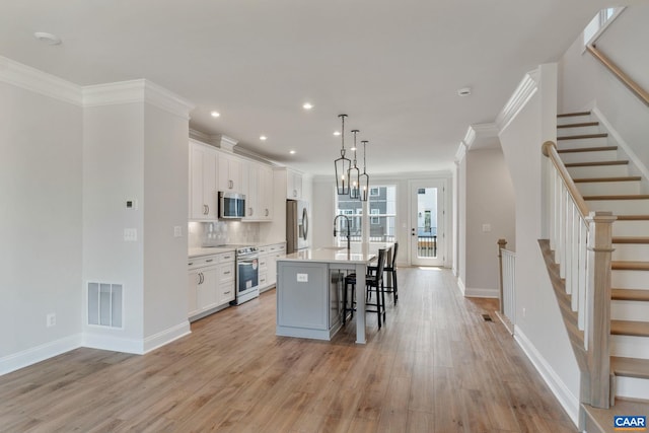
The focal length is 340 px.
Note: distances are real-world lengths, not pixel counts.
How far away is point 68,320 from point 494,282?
5850 millimetres

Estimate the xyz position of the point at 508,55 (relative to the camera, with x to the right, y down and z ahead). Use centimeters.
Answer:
(152, -133, 283)

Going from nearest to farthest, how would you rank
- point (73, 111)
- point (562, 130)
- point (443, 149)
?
point (73, 111)
point (562, 130)
point (443, 149)

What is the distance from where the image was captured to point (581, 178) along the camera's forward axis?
3.42m

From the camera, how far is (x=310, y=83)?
3.38m

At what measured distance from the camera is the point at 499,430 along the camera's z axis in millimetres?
2176

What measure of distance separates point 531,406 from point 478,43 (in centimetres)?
271

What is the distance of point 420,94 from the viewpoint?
370cm

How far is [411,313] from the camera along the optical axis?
4.85 m

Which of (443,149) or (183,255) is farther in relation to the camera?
(443,149)

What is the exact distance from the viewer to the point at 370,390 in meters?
2.70

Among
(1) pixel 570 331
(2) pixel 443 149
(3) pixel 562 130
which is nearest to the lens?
(1) pixel 570 331

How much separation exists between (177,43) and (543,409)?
3.79 m

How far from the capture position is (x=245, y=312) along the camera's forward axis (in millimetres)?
4945

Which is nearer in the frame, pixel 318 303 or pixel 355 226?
pixel 318 303

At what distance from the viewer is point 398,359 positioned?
330 cm

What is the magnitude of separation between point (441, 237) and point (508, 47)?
23.5 ft

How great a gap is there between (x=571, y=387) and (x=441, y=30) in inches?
104

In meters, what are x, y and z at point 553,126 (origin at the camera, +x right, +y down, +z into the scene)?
(1.95, -0.77, 2.92)

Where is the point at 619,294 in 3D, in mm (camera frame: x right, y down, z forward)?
(2064, 547, 2404)

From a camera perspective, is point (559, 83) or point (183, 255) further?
point (559, 83)

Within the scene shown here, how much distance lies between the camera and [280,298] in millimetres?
3992

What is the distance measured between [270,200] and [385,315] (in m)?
3.49
